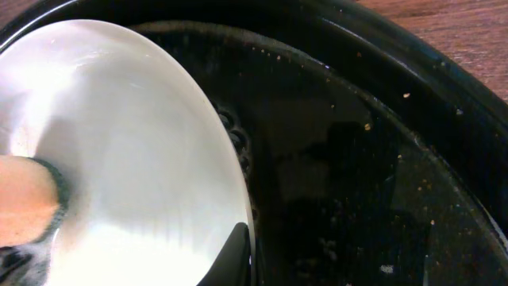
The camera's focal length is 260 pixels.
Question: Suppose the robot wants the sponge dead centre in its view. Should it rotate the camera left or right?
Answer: Left.

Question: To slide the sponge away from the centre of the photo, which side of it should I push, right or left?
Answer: Right.

